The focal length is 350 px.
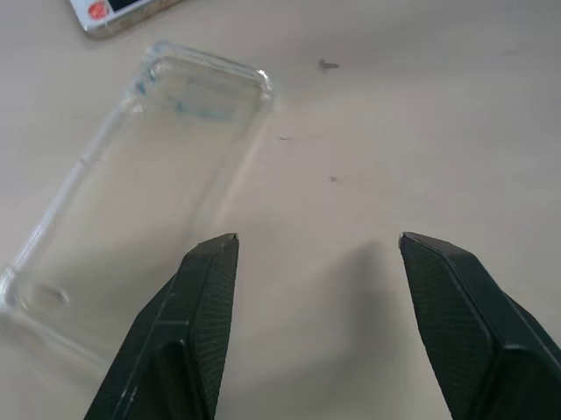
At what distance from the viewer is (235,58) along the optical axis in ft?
0.459

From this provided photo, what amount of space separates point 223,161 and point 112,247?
0.158 ft

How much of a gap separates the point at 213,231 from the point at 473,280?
7.9cm

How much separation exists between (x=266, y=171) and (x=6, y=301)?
95 mm

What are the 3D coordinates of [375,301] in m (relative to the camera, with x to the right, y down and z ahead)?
(0.028, 0.027, 0.102)

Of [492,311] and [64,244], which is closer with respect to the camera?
[492,311]

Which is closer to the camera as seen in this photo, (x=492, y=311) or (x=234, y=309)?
(x=492, y=311)

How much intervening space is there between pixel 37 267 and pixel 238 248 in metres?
0.068

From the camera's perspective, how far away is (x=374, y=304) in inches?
3.99

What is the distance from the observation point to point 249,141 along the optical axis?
13.0cm

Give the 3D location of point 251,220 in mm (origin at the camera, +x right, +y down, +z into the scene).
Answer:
(-10, 3, 118)

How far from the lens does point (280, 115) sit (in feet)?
0.433

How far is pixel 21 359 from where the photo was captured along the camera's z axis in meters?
0.101

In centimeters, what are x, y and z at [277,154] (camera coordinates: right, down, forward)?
(-0.1, -2.1, 12.7)

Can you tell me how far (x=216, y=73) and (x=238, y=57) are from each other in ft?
0.036

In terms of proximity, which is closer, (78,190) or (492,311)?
(492,311)

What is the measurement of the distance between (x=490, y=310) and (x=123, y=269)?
10.1 centimetres

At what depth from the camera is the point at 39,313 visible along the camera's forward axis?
10.6 centimetres

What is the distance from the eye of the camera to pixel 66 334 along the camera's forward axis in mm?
103

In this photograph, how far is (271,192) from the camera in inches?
4.80

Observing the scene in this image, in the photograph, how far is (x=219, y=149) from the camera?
0.425ft
